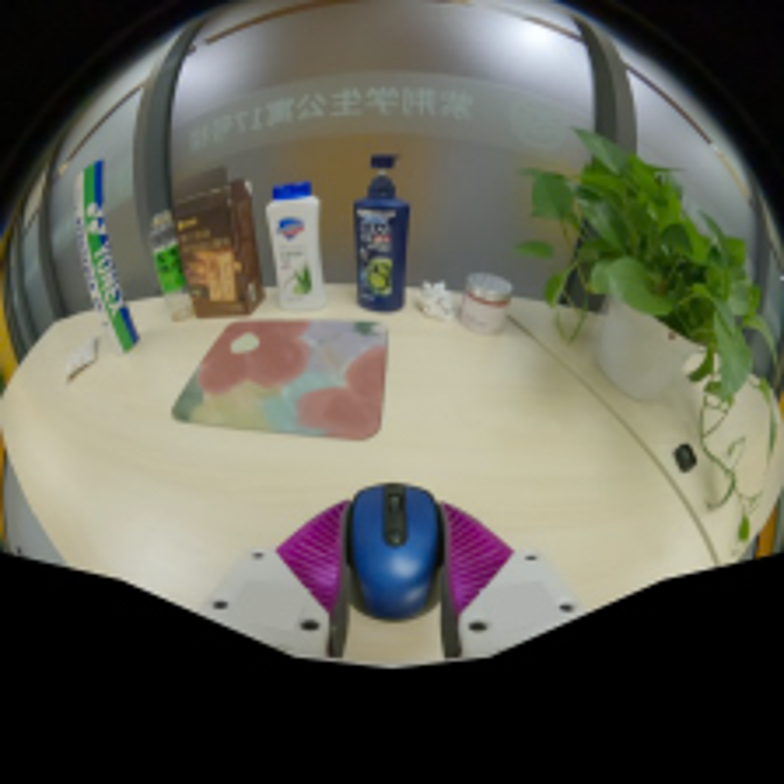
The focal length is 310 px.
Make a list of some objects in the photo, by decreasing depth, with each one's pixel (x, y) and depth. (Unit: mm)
- crumpled white tissue: [432, 299]; 445 mm
- small white object: [250, 341]; 398 mm
- white jar: [484, 299]; 393 mm
- dark blue pump bottle: [383, 218]; 354 mm
- white bottle: [292, 215]; 351 mm
- brown box: [215, 232]; 349 mm
- floral mouse pad: [320, 379]; 344 mm
- green clear bottle: [162, 229]; 341 mm
- small white object: [526, 600]; 67 mm
- small white object: [260, 600]; 67 mm

